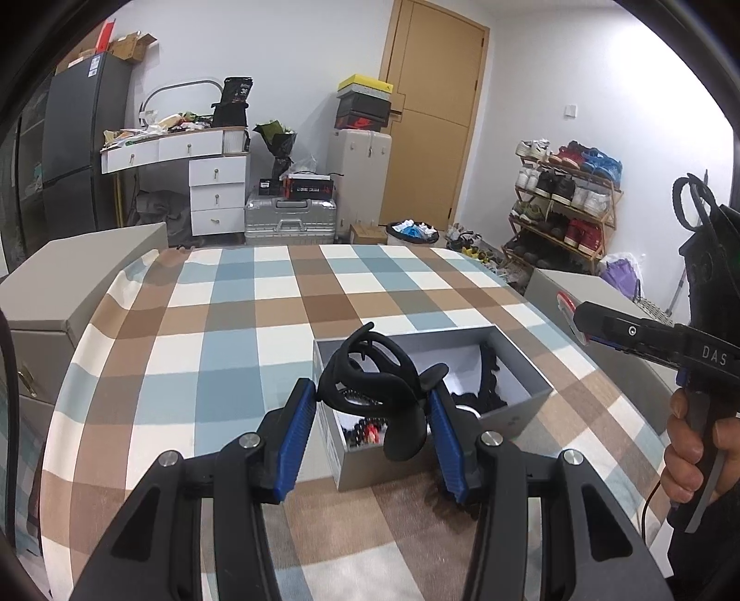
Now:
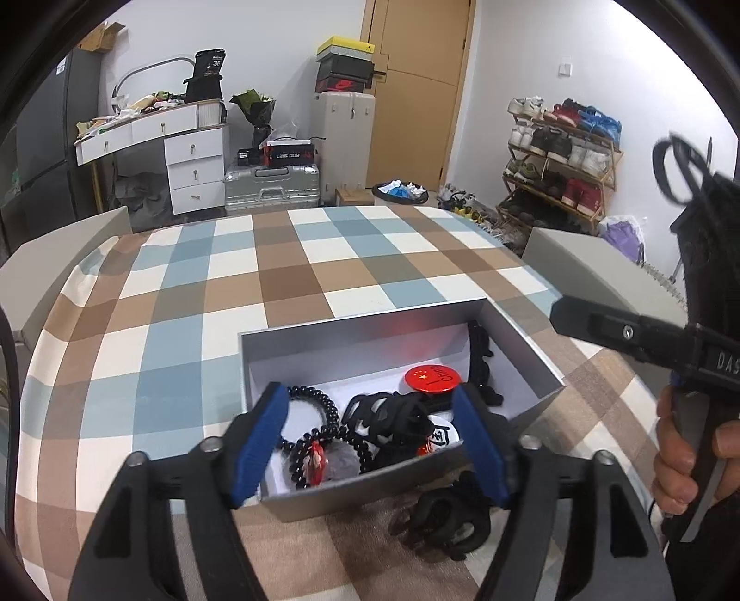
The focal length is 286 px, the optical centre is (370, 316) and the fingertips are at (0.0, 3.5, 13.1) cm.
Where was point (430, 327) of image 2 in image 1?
[448, 346]
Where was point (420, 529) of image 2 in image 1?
[447, 499]
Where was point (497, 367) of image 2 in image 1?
[503, 378]
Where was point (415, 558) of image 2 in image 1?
[445, 522]
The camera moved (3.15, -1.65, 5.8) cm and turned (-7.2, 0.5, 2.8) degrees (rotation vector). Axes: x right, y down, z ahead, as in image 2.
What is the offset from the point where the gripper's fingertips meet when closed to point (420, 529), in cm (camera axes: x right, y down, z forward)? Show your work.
In image 1: (447, 499)
Lens distortion: too large to triangulate
Depth by eye ≈ 11.5 cm
Right of the camera ≈ 2.6 cm
Down from the camera ≈ 11.0 cm
Offset = (right, down, depth) - fingertips = (2.6, 11.0, 11.5) - (0.0, 3.5, 13.1) = (2.6, 7.5, -1.6) cm
Between the fingers? no
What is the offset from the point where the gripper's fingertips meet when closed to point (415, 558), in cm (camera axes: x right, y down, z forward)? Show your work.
In image 1: (445, 522)
Lens distortion: too large to triangulate
Depth by eye ≈ 11.7 cm
Right of the camera ≈ 2.6 cm
Down from the camera ≈ 13.8 cm
Offset = (right, down, depth) - fingertips = (2.6, 13.8, 11.7) - (0.0, 3.5, 13.1) = (2.6, 10.3, -1.4) cm
Between the fingers? no
